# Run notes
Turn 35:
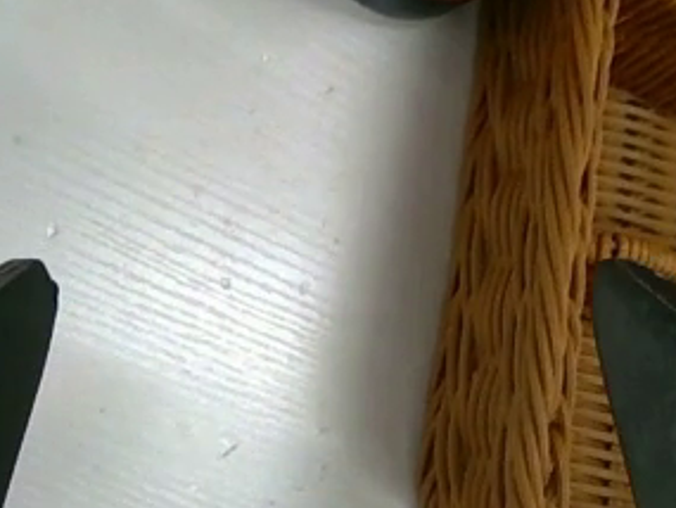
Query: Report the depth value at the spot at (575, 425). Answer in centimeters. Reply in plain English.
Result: Maybe 30.3 centimeters.
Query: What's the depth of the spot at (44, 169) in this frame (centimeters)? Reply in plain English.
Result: Around 24.3 centimeters.
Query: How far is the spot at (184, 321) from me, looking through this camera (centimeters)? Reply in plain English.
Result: It's 25.6 centimeters away.
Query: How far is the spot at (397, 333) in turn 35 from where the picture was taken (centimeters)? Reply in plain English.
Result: 28.7 centimeters.
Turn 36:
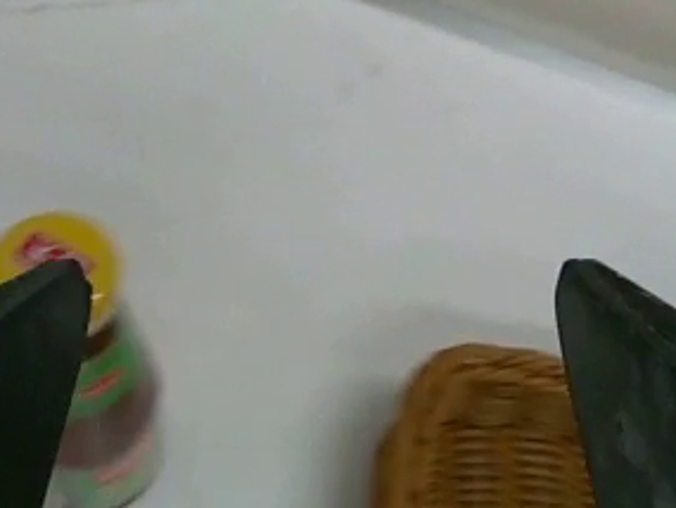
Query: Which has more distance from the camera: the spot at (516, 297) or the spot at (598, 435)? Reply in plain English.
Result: I'd go with the spot at (516, 297).
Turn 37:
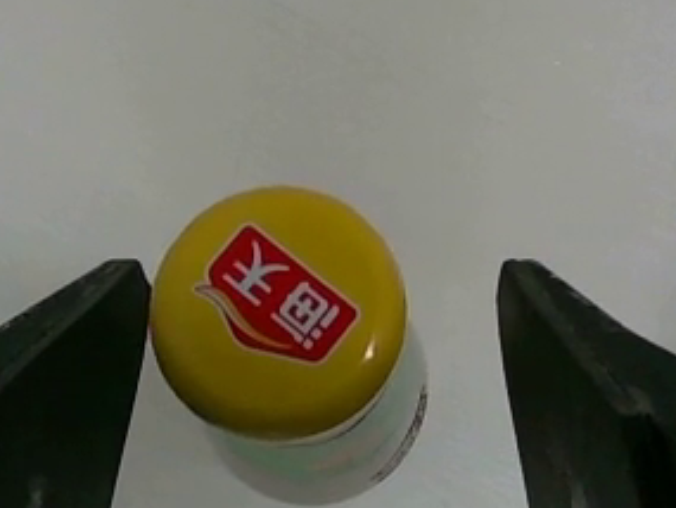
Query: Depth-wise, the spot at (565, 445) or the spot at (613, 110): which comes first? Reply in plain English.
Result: Looks like the spot at (565, 445).
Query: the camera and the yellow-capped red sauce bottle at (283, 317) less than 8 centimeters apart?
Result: No
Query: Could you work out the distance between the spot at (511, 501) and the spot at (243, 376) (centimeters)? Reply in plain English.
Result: Looks like 20.2 centimeters.
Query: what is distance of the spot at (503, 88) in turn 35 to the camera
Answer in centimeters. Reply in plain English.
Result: Maybe 29.0 centimeters.
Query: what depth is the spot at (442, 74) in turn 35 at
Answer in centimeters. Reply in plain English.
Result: That's 30.6 centimeters.
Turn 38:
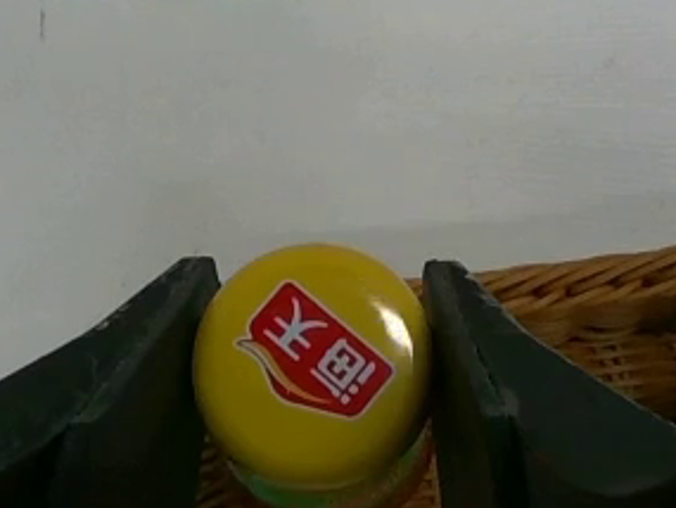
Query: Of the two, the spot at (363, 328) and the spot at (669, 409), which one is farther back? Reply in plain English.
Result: Farther: the spot at (669, 409)
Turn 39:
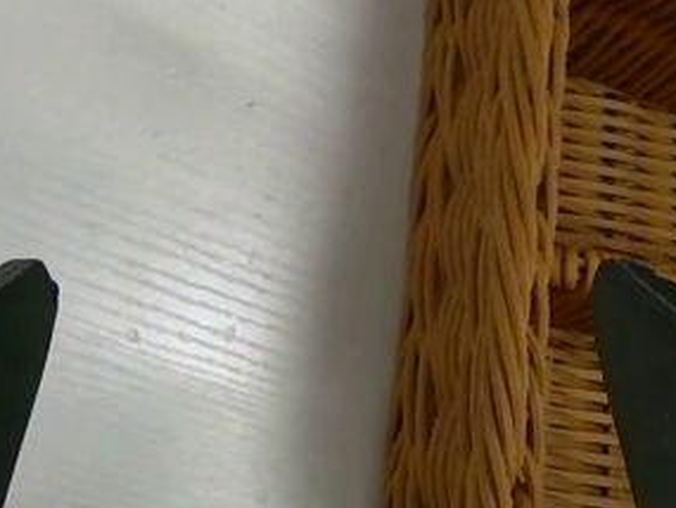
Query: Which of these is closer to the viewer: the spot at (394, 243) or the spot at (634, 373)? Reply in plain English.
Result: The spot at (634, 373) is nearer.
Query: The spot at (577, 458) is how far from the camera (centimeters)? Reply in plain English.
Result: Depth: 26.6 centimeters.
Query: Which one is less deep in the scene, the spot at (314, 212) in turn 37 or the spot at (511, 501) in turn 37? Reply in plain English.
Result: Going with the spot at (314, 212) in turn 37.
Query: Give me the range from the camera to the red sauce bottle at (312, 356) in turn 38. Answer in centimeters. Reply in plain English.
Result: 11.4 centimeters or so.
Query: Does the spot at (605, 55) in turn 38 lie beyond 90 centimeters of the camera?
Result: No
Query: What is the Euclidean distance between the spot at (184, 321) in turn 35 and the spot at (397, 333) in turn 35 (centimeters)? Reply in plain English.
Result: That's roughly 6.8 centimeters.
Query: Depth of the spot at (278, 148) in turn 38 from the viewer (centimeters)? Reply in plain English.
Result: 39.4 centimeters.
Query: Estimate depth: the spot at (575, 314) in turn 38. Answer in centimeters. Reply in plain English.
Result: Depth: 32.1 centimeters.
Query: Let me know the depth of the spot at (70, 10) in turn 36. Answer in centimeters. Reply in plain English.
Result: I'd say 50.5 centimeters.
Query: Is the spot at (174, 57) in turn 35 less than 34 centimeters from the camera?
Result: Yes
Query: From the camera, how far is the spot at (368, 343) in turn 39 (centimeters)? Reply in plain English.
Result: Somewhere near 25.4 centimeters.
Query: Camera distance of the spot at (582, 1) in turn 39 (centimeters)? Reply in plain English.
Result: 25.3 centimeters.
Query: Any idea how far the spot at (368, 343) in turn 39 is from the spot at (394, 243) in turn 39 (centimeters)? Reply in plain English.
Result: Best guess: 2.9 centimeters.
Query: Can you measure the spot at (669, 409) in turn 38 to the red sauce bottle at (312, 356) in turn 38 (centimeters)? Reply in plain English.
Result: approx 26.9 centimeters
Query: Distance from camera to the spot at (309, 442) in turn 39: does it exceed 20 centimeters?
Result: Yes
